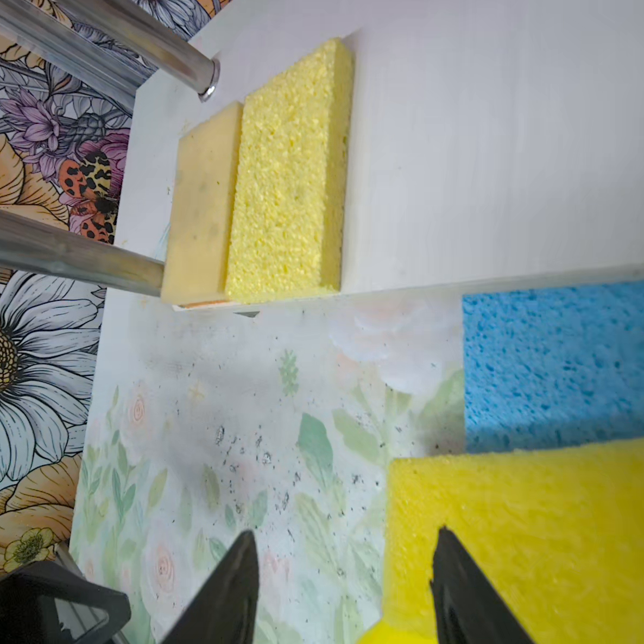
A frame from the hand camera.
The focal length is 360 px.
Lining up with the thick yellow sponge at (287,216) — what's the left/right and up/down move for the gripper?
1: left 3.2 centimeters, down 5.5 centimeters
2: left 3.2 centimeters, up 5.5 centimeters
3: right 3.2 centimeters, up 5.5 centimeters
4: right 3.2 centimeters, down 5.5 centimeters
2
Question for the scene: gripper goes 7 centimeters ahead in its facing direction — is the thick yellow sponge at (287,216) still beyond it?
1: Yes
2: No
1
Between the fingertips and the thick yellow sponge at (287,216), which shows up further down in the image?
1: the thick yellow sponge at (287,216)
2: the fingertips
2
